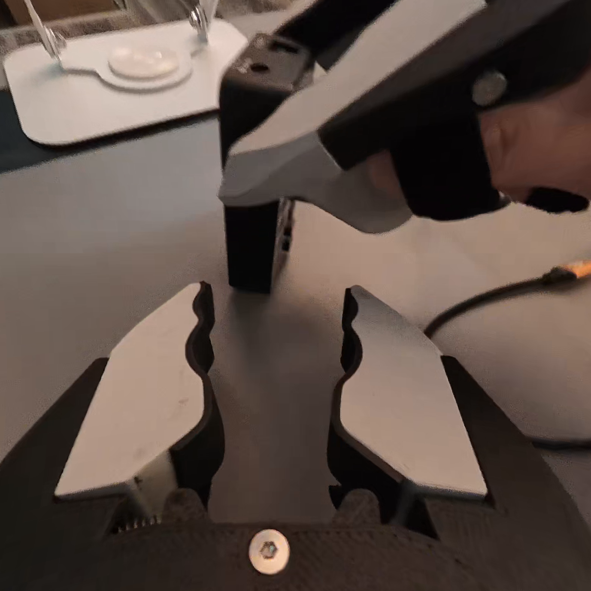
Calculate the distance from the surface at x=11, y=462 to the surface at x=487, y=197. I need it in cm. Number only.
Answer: 12.7
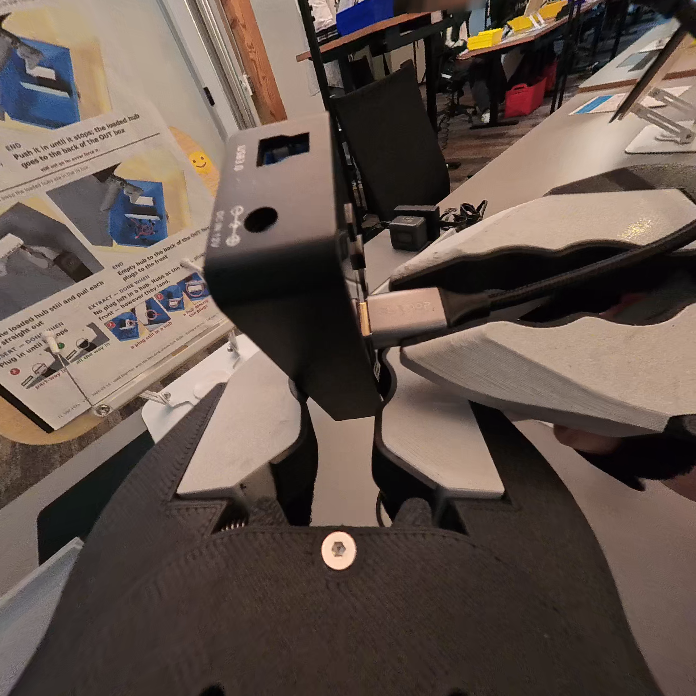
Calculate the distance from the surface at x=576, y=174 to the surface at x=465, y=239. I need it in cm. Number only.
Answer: 100.2
